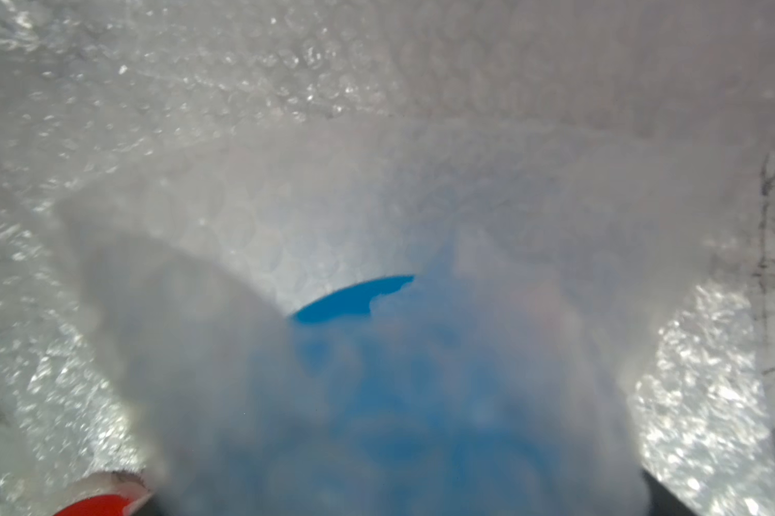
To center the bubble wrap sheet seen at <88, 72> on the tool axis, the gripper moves 17.4 cm left and 8.5 cm up.
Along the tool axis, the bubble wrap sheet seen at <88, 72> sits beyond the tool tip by 13.8 cm.
